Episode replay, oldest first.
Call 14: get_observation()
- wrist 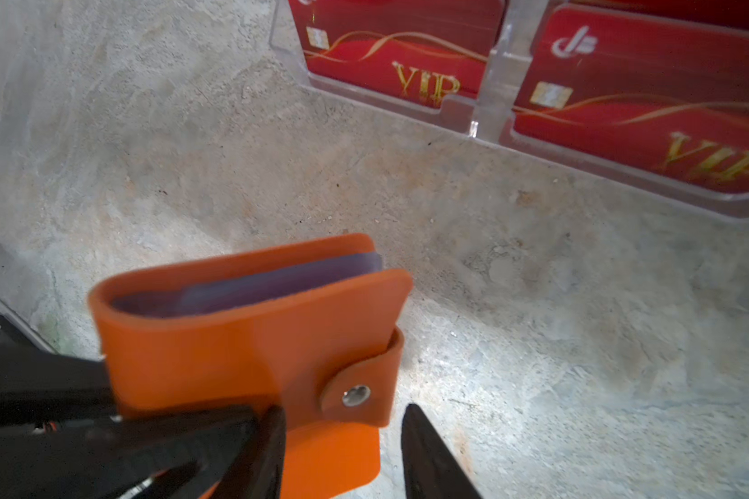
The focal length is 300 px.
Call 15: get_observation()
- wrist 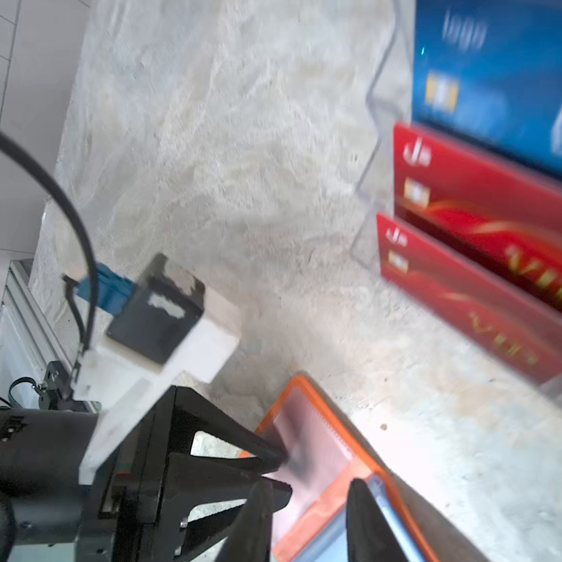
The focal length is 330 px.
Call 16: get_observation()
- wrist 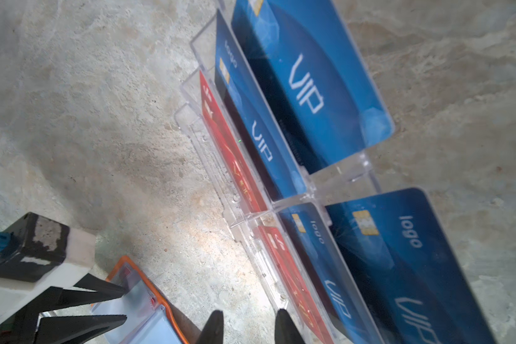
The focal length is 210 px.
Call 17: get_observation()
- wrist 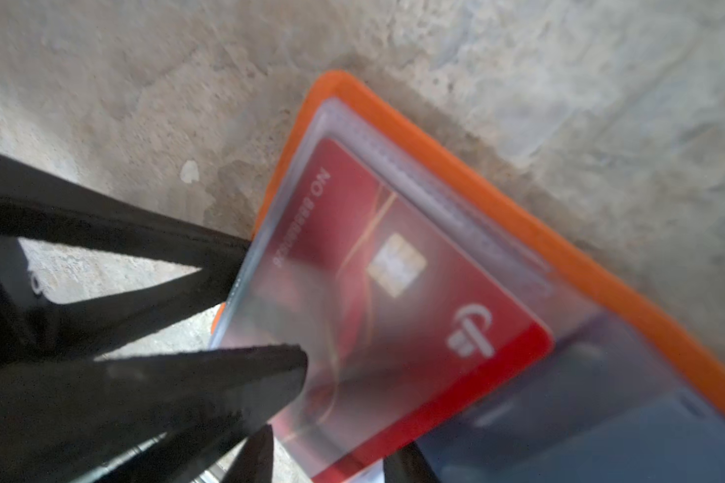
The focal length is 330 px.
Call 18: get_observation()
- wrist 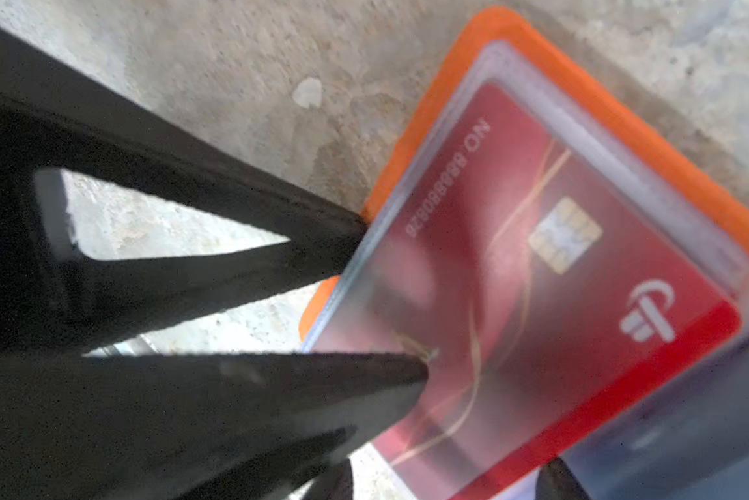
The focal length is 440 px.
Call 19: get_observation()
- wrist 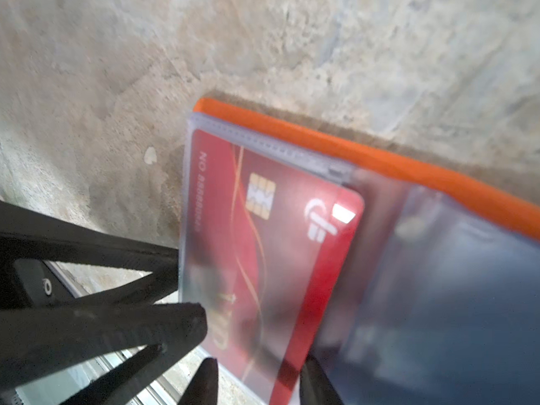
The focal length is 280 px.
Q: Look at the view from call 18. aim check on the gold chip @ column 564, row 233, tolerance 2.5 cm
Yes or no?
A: no
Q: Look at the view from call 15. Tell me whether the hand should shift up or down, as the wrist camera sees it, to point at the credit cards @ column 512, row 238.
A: up
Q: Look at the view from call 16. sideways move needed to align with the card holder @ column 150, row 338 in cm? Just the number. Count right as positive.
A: -11.3
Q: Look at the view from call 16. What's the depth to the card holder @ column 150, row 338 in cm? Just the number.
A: 25.7
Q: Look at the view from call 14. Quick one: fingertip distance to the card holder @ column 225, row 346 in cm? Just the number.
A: 4.8
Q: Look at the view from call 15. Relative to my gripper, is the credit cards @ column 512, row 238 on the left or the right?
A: right
